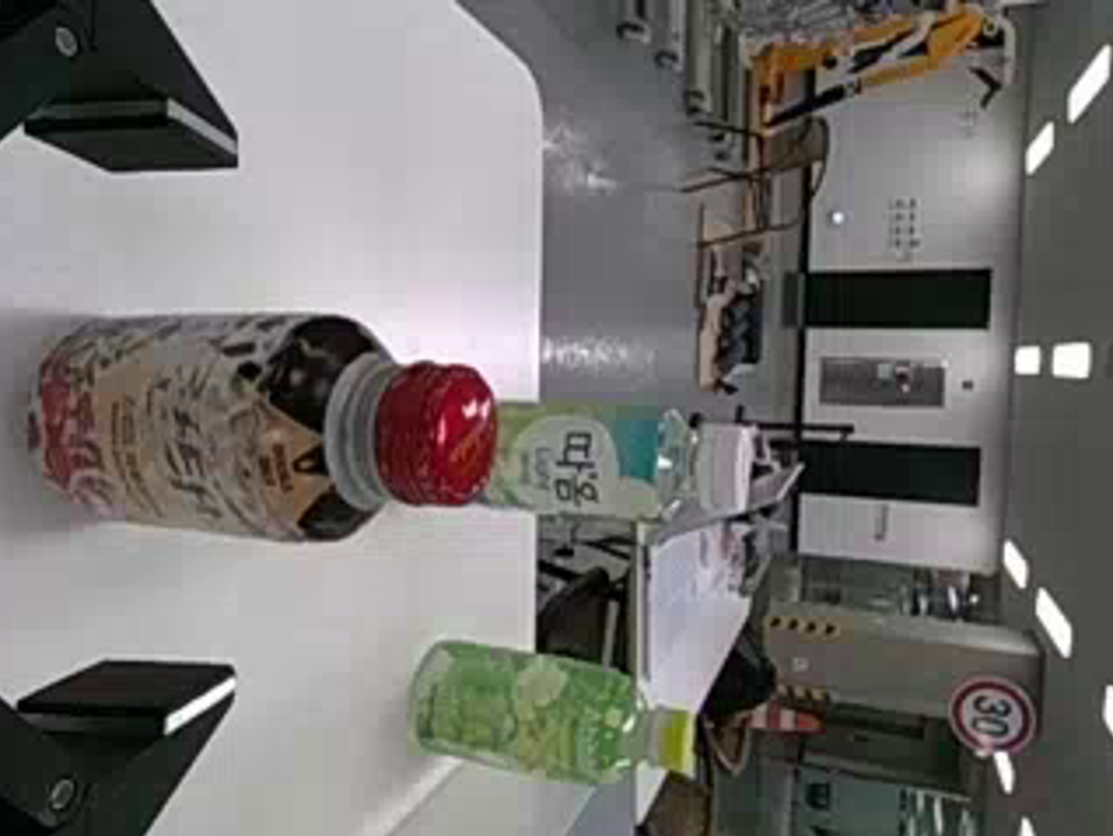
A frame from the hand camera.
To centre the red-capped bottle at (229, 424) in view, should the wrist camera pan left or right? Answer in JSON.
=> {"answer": "left"}
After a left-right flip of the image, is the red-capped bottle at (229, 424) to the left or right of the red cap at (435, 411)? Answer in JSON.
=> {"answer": "right"}
